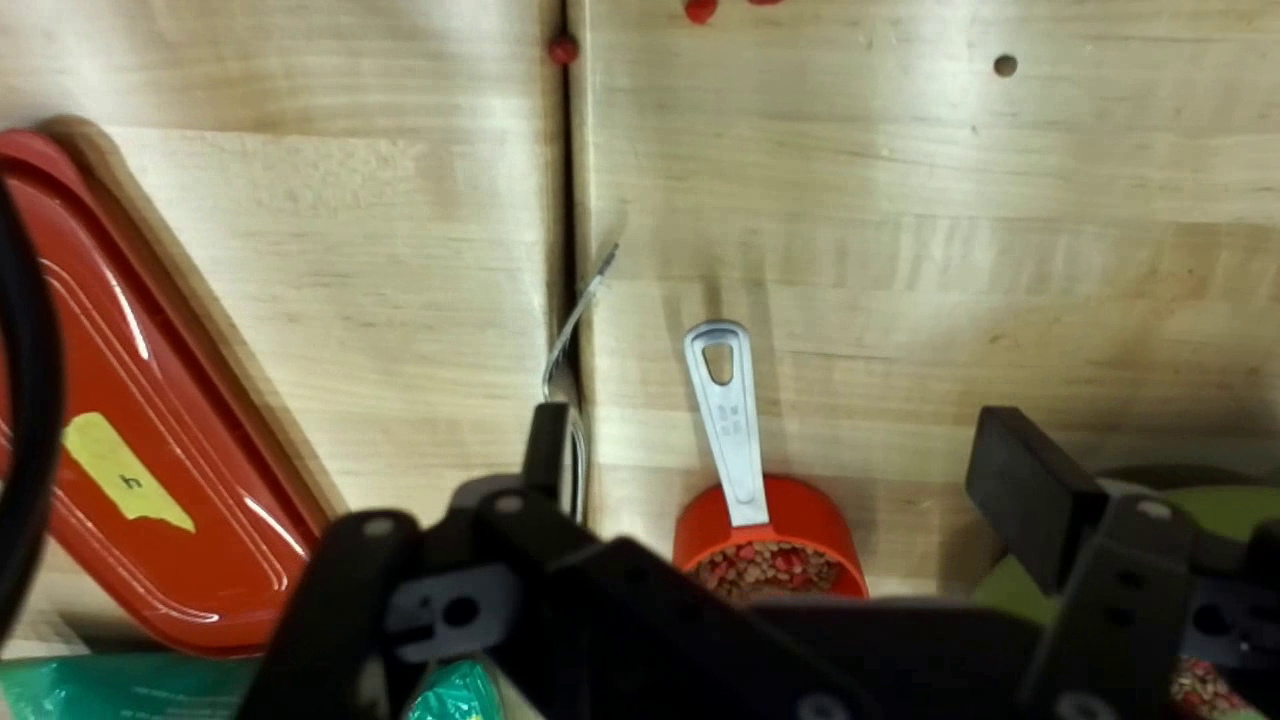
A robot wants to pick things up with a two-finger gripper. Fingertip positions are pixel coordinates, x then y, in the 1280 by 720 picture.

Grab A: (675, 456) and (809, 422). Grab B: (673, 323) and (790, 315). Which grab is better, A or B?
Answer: A

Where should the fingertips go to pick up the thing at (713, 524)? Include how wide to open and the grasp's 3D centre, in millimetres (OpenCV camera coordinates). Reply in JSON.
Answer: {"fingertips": [[682, 429], [790, 424]], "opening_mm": 38, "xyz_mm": [34, 24, 260]}

